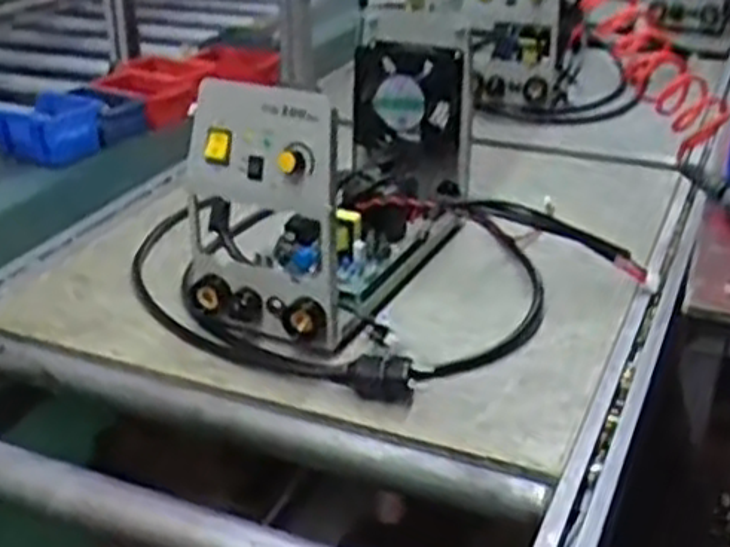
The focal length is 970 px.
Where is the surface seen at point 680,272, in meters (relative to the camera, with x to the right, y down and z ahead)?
(0.325, -0.001, 1.012)

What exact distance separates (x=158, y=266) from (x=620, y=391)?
484 millimetres

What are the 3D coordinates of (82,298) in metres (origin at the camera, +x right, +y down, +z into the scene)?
(-0.296, 0.026, 1.005)

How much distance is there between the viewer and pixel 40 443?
4.450 ft

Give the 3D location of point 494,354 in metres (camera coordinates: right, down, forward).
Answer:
(0.118, 0.074, 0.889)

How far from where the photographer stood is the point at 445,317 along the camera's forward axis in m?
0.954

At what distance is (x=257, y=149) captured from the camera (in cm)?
83.0

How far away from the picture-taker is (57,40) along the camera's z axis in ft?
7.423

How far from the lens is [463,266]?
1026mm

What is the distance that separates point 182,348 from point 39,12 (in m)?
1.648

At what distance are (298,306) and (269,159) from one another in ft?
0.452

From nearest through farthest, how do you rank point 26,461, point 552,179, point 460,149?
point 26,461, point 460,149, point 552,179

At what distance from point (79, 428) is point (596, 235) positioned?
29.14 inches

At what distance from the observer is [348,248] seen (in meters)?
0.969

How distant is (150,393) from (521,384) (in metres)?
0.333

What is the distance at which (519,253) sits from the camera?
1071 mm

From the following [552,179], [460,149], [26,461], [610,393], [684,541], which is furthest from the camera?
[552,179]

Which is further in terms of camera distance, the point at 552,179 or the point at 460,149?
the point at 552,179

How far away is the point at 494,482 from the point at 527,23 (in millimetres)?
876

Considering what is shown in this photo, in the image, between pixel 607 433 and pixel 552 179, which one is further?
pixel 552 179

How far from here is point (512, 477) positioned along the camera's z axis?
2.515ft

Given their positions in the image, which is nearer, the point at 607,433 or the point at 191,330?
the point at 607,433

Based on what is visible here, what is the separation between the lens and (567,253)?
1036mm
